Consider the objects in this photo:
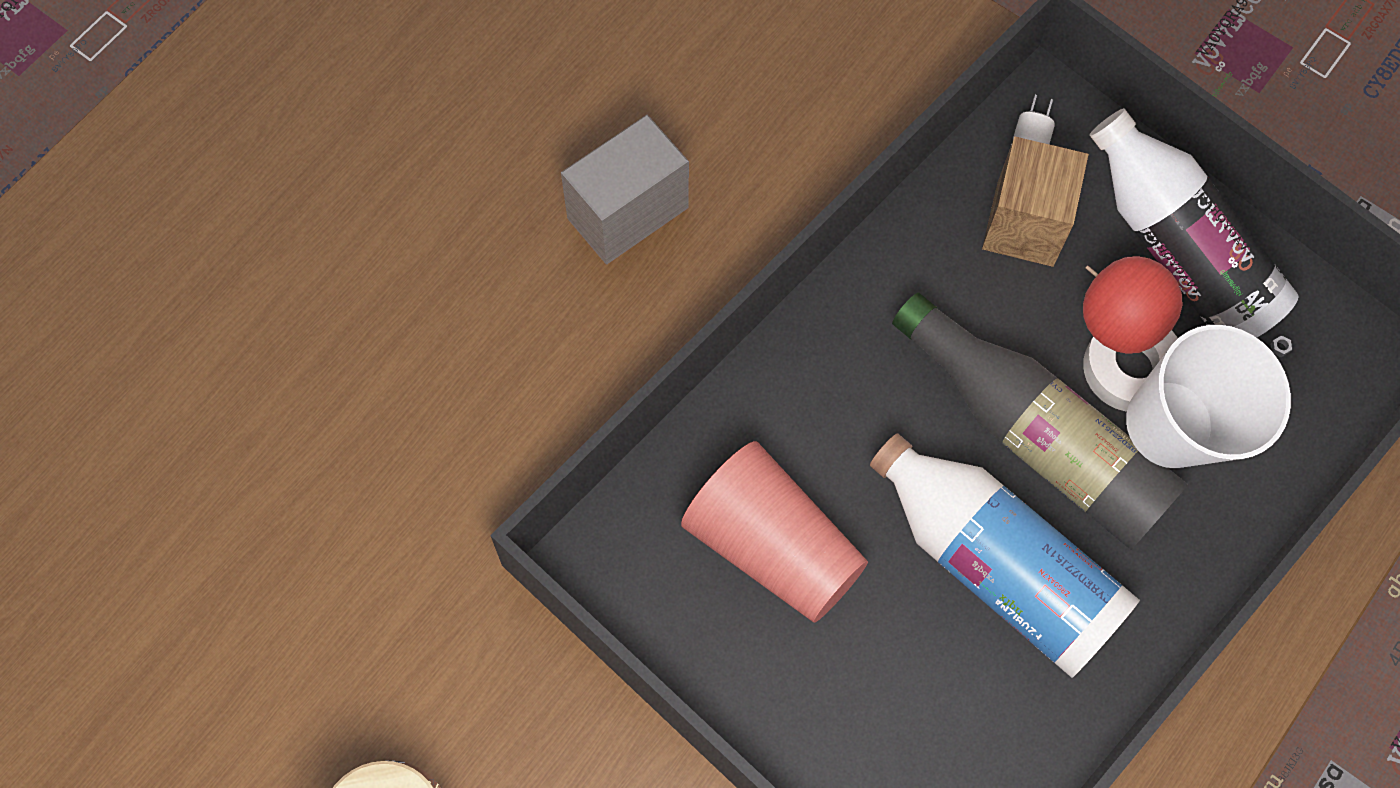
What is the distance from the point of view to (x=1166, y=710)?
41.55 inches

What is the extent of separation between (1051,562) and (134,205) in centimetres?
73.1

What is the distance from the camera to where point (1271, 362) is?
1.08 m

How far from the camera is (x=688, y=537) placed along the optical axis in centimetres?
116.9

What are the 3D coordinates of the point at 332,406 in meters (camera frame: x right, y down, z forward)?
(-0.268, 0.009, 1.206)

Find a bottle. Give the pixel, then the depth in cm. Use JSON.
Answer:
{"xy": [1047, 425], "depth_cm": 114.0}

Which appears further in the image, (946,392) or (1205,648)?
(946,392)

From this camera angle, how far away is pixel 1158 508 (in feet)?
3.67

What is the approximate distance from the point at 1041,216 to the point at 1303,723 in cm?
100.7

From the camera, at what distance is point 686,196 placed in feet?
4.09

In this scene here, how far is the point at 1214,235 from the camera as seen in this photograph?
1161 millimetres

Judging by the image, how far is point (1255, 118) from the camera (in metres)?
2.22

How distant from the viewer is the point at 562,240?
1.26 m

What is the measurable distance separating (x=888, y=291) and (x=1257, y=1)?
4.282 ft

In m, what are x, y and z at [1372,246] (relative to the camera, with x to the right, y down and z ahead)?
(0.488, -0.107, 1.200)

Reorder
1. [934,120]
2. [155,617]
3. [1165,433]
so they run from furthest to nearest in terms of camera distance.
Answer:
[934,120]
[155,617]
[1165,433]

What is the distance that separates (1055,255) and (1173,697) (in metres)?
0.35

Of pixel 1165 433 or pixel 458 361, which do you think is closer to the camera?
pixel 1165 433
